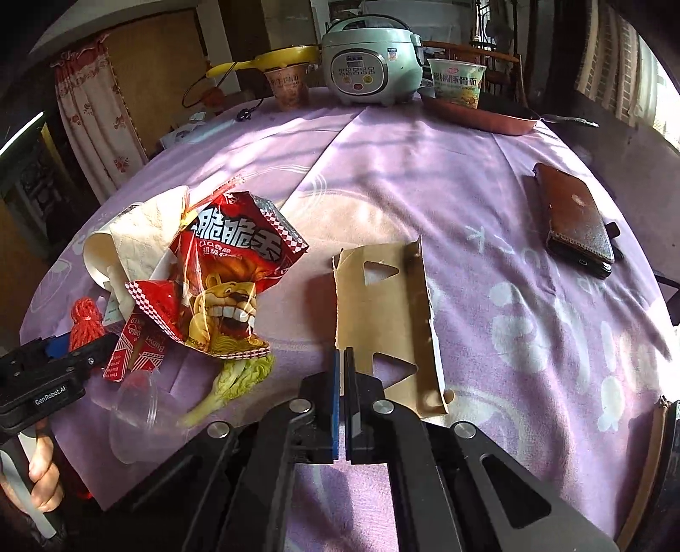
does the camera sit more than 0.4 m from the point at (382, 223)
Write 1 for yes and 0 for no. 0
